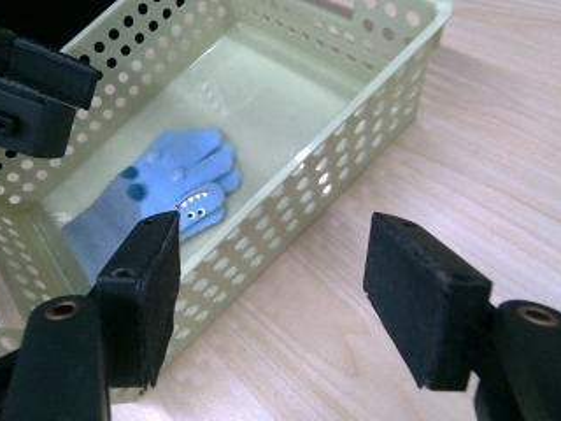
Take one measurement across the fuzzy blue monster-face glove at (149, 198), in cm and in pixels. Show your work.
Real size ~ 13.1 cm
Edges: (69, 242), (234, 153)
Apparent size = sqrt((234 - 69)**2 + (242 - 153)**2) = 187 px
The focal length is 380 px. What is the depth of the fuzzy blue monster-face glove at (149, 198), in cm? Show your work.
Depth = focal length * real size / apparent size = 380 * 13.1 / 187 = 26.6 cm
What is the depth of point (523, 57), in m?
0.253
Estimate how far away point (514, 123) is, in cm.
23.6
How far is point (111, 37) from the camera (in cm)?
29.6
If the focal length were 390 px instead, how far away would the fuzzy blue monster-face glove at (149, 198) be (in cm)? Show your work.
Depth = focal length * real size / apparent size = 390 * 13.1 / 187 = 27.3 cm
